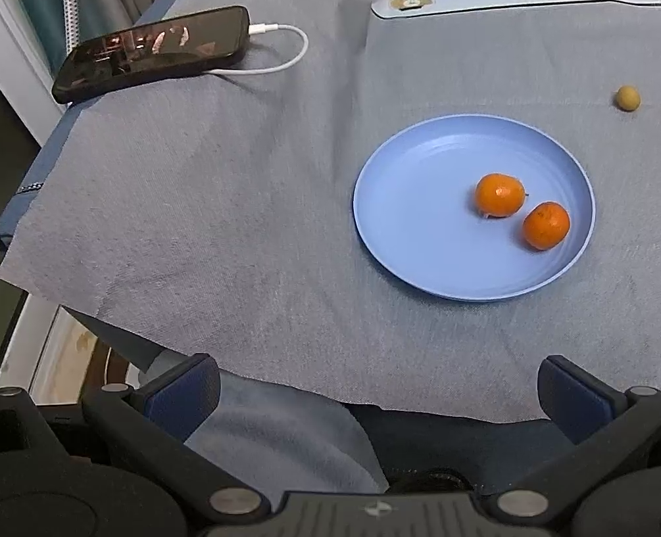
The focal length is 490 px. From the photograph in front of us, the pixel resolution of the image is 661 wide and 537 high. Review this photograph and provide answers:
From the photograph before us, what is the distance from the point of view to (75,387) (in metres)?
0.996

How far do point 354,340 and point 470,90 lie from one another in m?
0.325

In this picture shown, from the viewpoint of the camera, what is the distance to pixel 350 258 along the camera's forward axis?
37.0 centimetres

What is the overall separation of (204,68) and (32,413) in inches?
11.88

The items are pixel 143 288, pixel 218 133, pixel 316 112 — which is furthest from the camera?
pixel 316 112

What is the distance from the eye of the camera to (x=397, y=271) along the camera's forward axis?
1.213 feet

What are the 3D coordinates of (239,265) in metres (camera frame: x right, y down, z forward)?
(-0.055, -0.002, 0.292)

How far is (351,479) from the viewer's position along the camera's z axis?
0.909 ft

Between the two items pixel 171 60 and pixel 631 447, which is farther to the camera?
pixel 171 60

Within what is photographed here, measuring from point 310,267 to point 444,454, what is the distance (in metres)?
0.164

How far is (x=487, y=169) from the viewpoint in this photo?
41.4 cm

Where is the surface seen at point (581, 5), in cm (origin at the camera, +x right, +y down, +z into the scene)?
(33.9, -36.3, 53.8)

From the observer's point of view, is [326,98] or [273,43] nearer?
[273,43]

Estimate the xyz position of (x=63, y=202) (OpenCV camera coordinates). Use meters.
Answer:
(-0.167, -0.038, 0.270)

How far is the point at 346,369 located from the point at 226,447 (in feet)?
0.300

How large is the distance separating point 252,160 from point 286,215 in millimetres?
45

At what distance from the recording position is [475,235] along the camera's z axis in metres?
0.383

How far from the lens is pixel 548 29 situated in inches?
20.70

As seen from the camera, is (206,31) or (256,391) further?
(206,31)

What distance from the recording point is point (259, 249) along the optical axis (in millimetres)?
307

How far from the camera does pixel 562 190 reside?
1.251 feet

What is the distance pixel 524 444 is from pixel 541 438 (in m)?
0.013

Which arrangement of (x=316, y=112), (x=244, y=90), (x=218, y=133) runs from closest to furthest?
1. (x=218, y=133)
2. (x=244, y=90)
3. (x=316, y=112)
